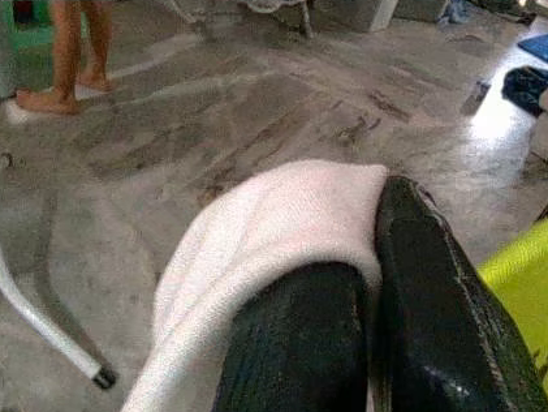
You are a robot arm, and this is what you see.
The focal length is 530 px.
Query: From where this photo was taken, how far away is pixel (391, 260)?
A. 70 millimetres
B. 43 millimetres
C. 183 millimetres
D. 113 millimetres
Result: A
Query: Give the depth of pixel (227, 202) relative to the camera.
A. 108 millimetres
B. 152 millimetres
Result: A
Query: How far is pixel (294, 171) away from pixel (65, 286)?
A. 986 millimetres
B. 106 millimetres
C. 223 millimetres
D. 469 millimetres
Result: A
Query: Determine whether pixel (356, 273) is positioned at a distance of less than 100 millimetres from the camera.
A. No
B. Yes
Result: B
